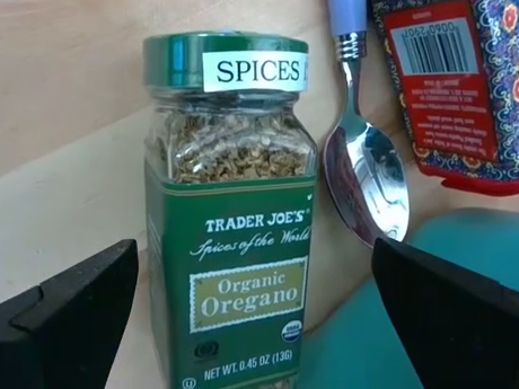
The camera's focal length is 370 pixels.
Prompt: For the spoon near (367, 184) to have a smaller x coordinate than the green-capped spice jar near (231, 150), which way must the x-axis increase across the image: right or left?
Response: left

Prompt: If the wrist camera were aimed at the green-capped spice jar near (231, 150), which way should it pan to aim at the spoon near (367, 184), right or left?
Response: right

